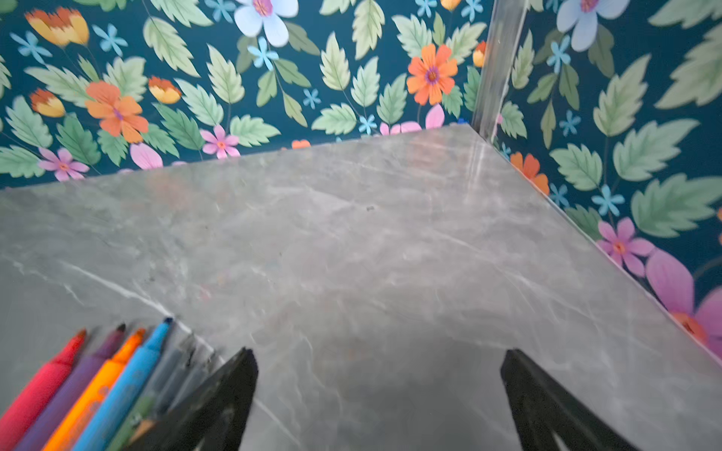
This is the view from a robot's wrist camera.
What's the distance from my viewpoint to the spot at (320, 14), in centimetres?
35.9 cm
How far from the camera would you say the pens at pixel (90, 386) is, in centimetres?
17.1 cm
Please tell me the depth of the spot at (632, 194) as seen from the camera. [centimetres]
26.8 cm
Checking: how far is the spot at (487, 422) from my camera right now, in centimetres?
15.8 cm
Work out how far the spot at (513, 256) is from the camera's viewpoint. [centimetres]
24.7 cm
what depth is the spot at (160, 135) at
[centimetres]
41.2 cm
